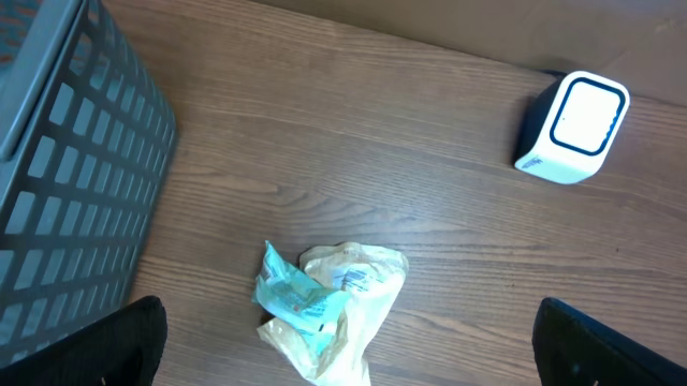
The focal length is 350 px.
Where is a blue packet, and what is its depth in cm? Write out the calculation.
Location: (308, 305)
Edges: (258, 275), (336, 326)
Span in pixels = sqrt((336 - 258)**2 + (326 - 275)**2) = 93 px
Physical span ~ 10.2 cm
Distance from the camera = focal length * physical span / span in pixels = 350 * 10.2 / 93 = 38.4 cm
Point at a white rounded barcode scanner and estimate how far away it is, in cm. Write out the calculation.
Location: (575, 113)
Edges: (552, 180), (591, 73)
Span in pixels = sqrt((591 - 552)**2 + (180 - 73)**2) = 114 px
Physical span ~ 13.9 cm
Distance from the camera = focal length * physical span / span in pixels = 350 * 13.9 / 114 = 42.7 cm
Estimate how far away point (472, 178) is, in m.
0.482
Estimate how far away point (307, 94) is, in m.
0.483
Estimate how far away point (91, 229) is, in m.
0.301
